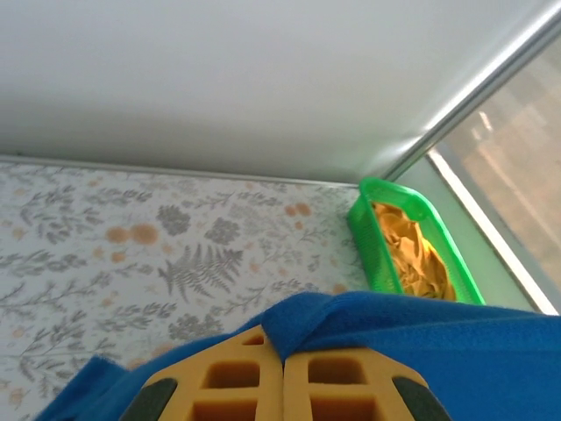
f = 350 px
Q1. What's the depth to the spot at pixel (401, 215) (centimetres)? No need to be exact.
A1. about 84 cm

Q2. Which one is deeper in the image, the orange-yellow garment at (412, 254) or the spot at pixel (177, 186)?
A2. the orange-yellow garment at (412, 254)

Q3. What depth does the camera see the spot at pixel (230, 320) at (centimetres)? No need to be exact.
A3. about 53 cm

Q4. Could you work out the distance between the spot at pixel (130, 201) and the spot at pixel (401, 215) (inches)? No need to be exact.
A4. about 24 in

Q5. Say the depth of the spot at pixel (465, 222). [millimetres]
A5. about 879 mm

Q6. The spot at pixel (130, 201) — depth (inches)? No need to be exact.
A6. about 22 in

